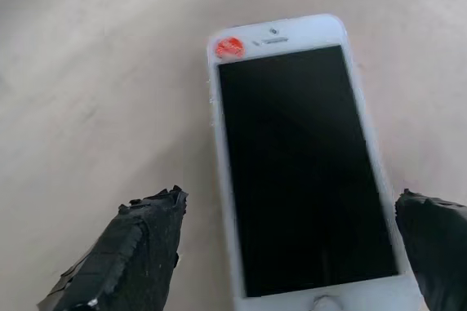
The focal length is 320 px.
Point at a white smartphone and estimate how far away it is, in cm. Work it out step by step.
Location: (320, 263)
Edges: (221, 194), (382, 169)
Apparent size = sqrt((382 - 221)^2 + (194 - 169)^2) = 163 px
True size: about 5.4 cm
Depth = focal length * true size / apparent size = 320 * 5.4 / 163 = 10.6 cm
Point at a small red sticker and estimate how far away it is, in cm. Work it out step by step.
Location: (231, 48)
Edges: (215, 48), (243, 47)
Apparent size = sqrt((243 - 215)^2 + (48 - 47)^2) = 28 px
True size: about 1.1 cm
Depth = focal length * true size / apparent size = 320 * 1.1 / 28 = 12.6 cm
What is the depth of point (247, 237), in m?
0.100
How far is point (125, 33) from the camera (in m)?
0.154
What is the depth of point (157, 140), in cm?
13.5
